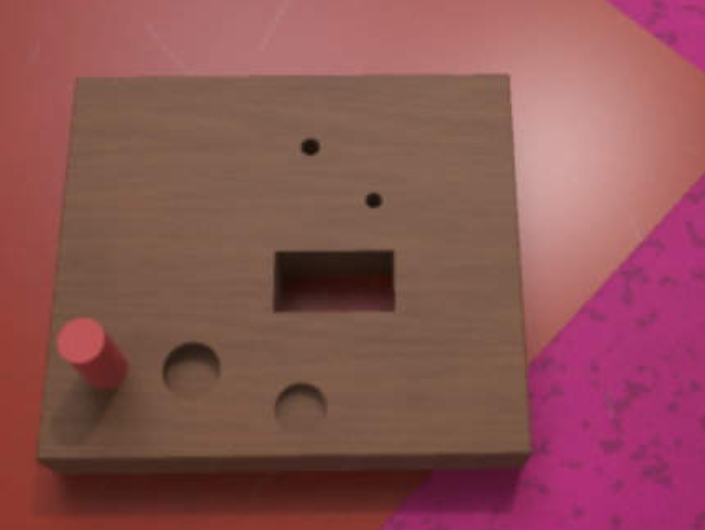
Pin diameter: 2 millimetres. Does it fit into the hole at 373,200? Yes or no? Yes.
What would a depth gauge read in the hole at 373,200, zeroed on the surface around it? 6 millimetres.
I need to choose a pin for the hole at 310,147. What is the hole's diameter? 5 millimetres.
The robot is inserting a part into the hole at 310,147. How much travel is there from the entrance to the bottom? 7 millimetres.
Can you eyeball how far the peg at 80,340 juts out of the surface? 23 millimetres.
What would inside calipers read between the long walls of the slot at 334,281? 16 millimetres.
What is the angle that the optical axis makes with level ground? 68 degrees.
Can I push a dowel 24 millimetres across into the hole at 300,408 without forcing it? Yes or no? No.
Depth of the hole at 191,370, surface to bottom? 5 millimetres.
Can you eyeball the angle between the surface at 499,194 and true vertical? 90 degrees.
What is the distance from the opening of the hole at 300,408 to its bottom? 3 millimetres.
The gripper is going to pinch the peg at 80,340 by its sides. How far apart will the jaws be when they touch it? 10 millimetres.
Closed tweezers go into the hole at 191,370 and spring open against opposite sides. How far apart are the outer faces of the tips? 14 millimetres.
